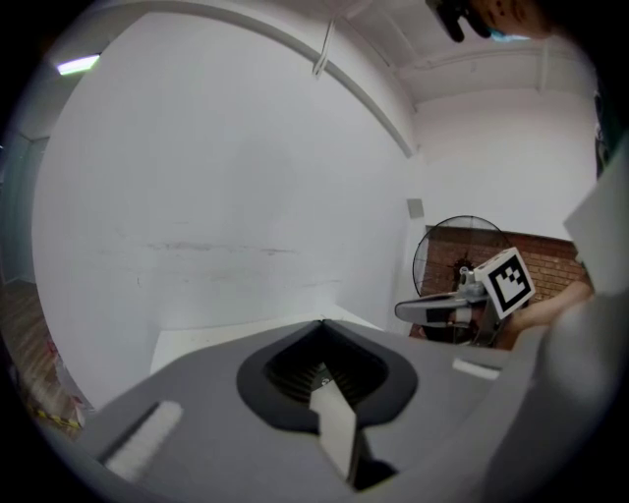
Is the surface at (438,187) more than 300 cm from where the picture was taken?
no
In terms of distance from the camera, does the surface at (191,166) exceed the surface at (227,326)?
no
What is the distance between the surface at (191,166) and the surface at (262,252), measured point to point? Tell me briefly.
Approximately 37 cm.
